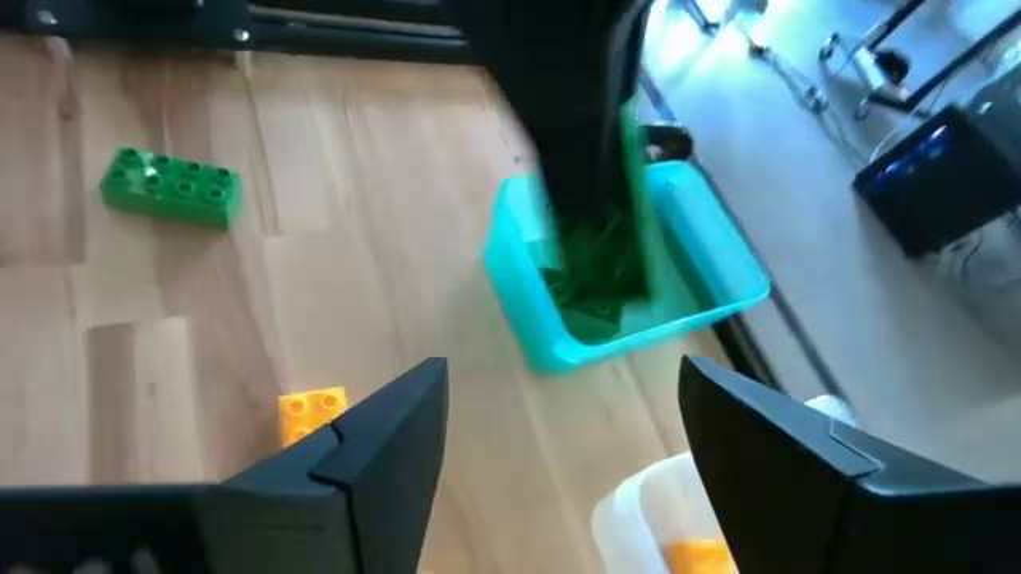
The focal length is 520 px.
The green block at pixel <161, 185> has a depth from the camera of thirty centimetres.
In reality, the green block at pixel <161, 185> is four centimetres wide.
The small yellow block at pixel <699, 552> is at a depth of thirty-one centimetres.
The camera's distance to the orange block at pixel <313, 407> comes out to twenty-six centimetres.
